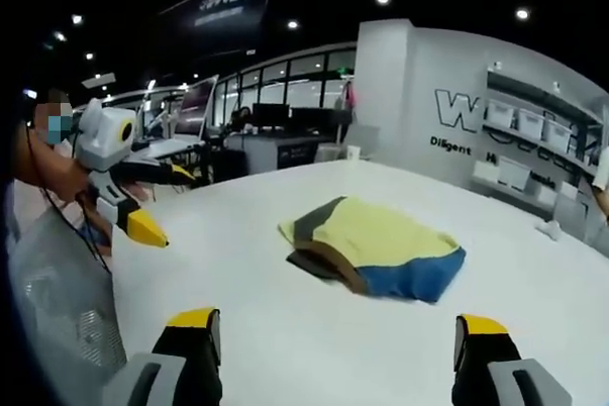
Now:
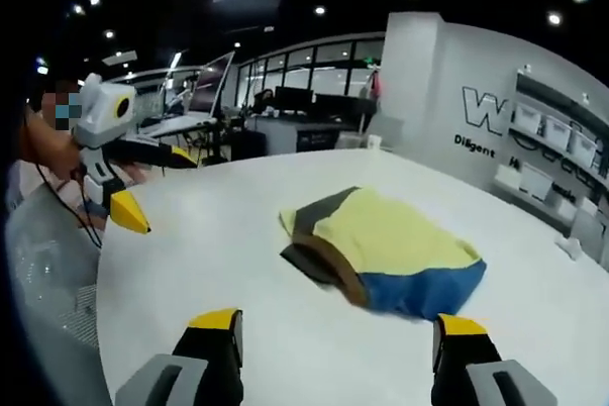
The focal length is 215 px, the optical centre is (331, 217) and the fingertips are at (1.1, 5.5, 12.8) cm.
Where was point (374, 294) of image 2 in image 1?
[371, 283]
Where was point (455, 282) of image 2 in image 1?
[439, 268]
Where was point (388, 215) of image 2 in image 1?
[375, 218]
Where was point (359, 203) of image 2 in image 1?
[347, 210]
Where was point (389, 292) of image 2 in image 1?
[383, 280]
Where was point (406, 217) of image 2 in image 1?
[391, 218]
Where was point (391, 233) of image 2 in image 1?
[379, 233]
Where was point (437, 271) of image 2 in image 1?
[422, 260]
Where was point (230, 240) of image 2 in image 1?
[238, 252]
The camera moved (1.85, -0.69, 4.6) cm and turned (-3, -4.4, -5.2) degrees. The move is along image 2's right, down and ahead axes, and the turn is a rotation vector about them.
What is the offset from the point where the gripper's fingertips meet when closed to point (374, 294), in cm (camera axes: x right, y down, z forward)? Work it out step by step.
Match in image 1: (371, 283)
Lens distortion: small
Without the rotation = (371, 283) rotated by (3, 4.4, 5.2) degrees = (382, 276)
Shift in y = 276 - 294 = -18 px
Pixels from centre = 276 - 217 = 59 px
Depth = (focal length * move down - pixels from centre * move ahead) / shift = (215 * (-0.69) - 59 * 4.6) / (-18) = (-148.35 - 271.4) / (-18) = -419.75 / (-18) = 23.3 cm
Right of the camera: about 4.9 cm
Down from the camera: about 8.9 cm
Offset = (right, down, depth) - fingertips = (4.9, 8.9, 23.3) - (1.1, 5.5, 12.8) = (3.8, 3.4, 10.5) cm
If I closed now, would that point be between the fingertips? no
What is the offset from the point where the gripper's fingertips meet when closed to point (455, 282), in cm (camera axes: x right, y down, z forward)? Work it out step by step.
Match in image 1: (439, 268)
Lens distortion: too large to triangulate
Depth by eye: about 23.7 cm
Right of the camera: about 16.2 cm
Down from the camera: about 8.5 cm
Offset = (right, down, depth) - fingertips = (16.2, 8.5, 23.7) - (1.1, 5.5, 12.8) = (15.1, 3.0, 10.9) cm
If I closed now, would that point be between the fingertips? no
